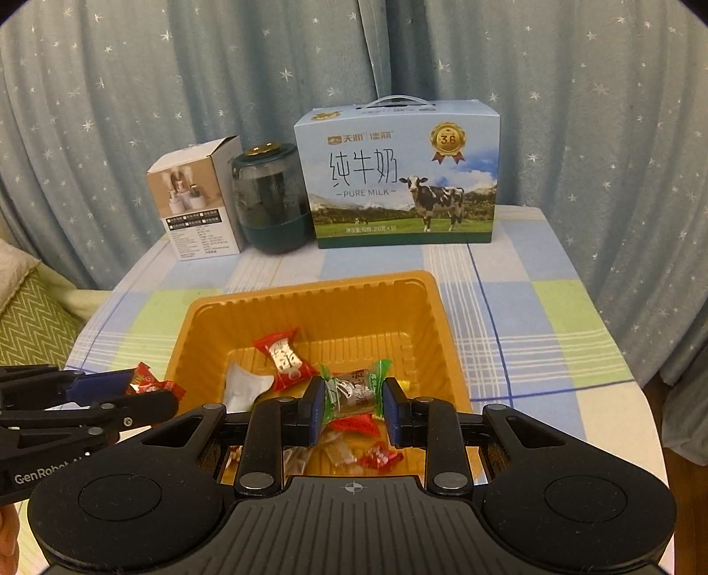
Input: Depth to the tabletop located at [531, 310], please. (in m) Roughly is fine. Return JSON.
Output: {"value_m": 0.37}
Input: The surface at [456, 243] is how far from the camera? (in m) Roughly is fine. Return JSON.
Output: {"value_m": 0.48}
Input: How far back from the lens is the surface at [403, 232]? (in m) Roughly is fine. Return JSON.
Output: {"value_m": 0.48}
Input: Of the two, the green candy located at [352, 392] and the orange tray located at [310, 305], which one is farther back? Return JSON.
Output: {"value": "orange tray"}
Input: In terms of depth, which comes first from the camera: the surface at [465, 220] or the surface at [509, 164]? Return JSON.
Output: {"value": "surface at [465, 220]"}
Input: Who's closer to the camera, the surface at [379, 151] or the surface at [594, 203]? Return JSON.
Output: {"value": "surface at [379, 151]"}
